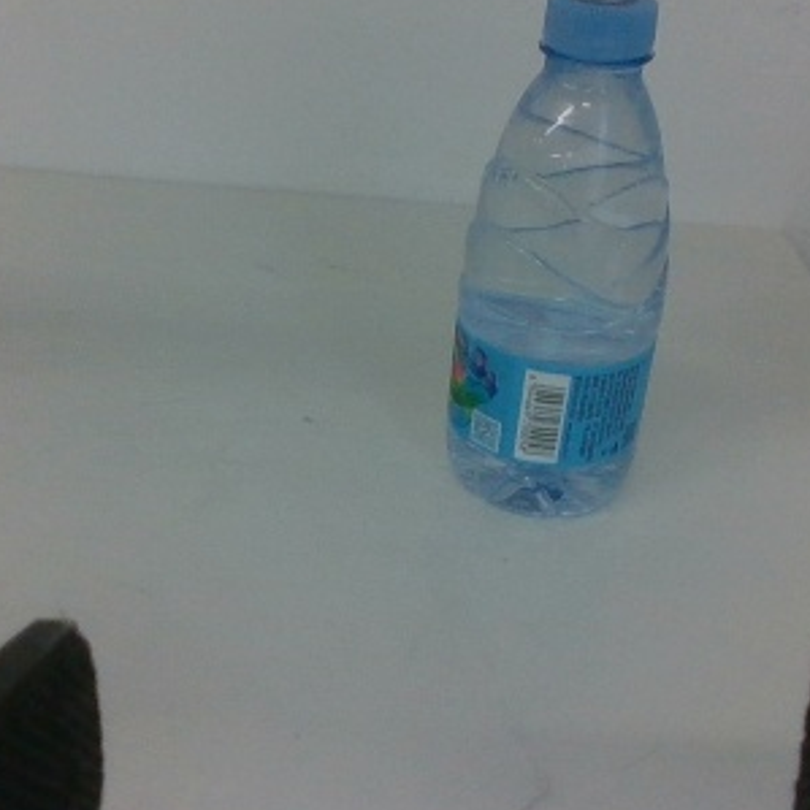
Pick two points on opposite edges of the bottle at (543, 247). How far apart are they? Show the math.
True span ≈ 6.2 cm
Endpoints: (466, 238), (665, 263)
Apparent span = sqrt((665 - 466)^2 + (263 - 238)^2) = 201 px
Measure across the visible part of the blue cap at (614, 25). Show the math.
True span ≈ 3.1 cm
Endpoints: (545, 25), (654, 25)
Apparent span = 654 - 545 = 109 px
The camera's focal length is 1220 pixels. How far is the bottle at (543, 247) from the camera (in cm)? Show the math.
Distance = focal length * true span / apparent span = 1220 * 6.2 / 201 = 37.6 cm
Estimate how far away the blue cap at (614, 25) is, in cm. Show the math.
Distance = focal length * true span / apparent span = 1220 * 3.1 / 109 = 34.7 cm
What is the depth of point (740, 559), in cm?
40.7
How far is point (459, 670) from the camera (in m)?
0.351
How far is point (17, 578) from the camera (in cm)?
36.7
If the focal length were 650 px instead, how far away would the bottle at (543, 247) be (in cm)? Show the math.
Distance = focal length * true span / apparent span = 650 * 6.2 / 201 = 20.0 cm
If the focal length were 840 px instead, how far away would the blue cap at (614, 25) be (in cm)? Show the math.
Distance = focal length * true span / apparent span = 840 * 3.1 / 109 = 23.9 cm
